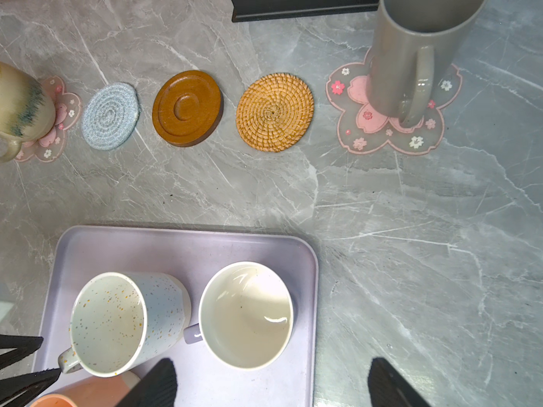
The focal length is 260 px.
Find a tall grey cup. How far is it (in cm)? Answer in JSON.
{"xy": [427, 37], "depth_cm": 20.5}
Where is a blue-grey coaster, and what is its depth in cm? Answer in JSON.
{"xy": [112, 111], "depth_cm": 41.1}
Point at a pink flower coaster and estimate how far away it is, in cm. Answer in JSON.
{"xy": [366, 130], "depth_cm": 31.8}
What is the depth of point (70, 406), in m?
0.283
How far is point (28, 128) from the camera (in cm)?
39.7
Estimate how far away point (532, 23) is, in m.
0.298
